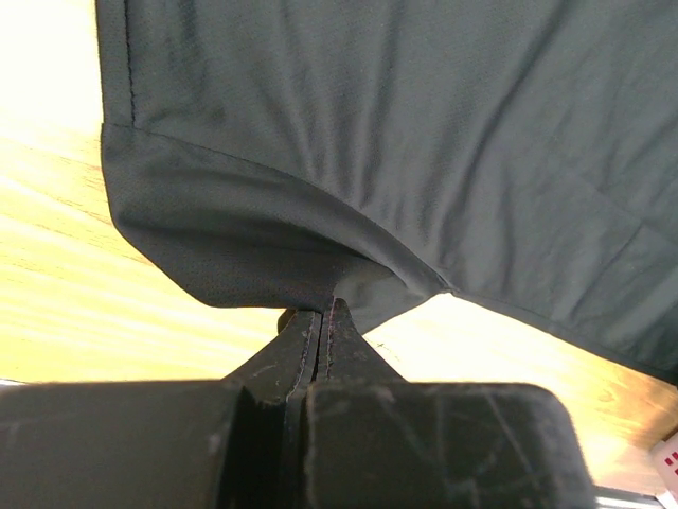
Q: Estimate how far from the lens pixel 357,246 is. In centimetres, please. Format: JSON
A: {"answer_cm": 20.4}
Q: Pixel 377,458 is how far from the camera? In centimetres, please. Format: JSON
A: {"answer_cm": 3.1}
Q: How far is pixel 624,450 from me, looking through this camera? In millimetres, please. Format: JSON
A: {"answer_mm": 475}
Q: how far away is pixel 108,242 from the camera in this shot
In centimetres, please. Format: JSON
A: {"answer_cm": 17.5}
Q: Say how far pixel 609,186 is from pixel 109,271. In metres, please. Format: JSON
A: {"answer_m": 0.274}
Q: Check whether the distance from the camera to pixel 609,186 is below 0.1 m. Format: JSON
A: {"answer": false}
